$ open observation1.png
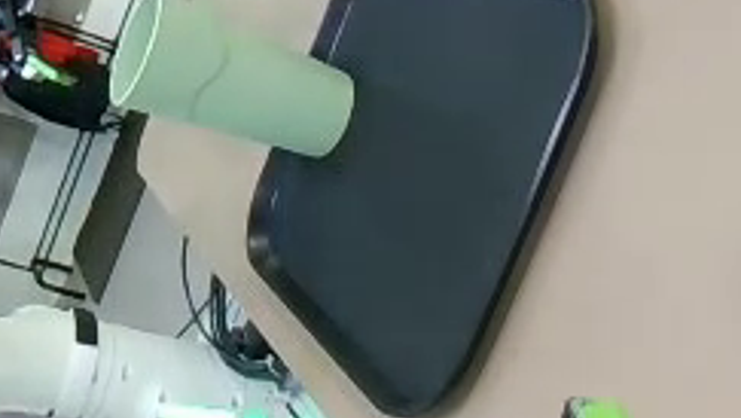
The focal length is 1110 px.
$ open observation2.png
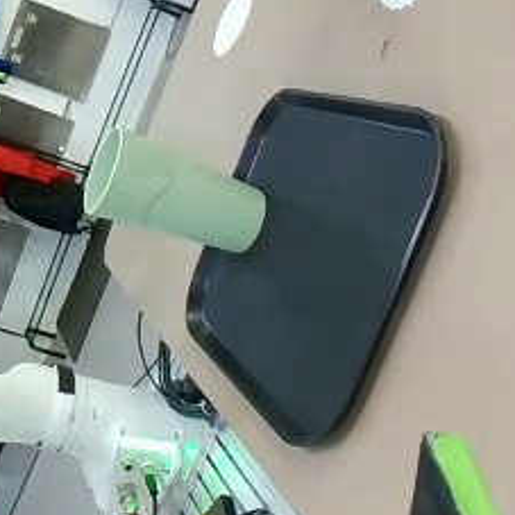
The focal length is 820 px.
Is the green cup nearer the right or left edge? left
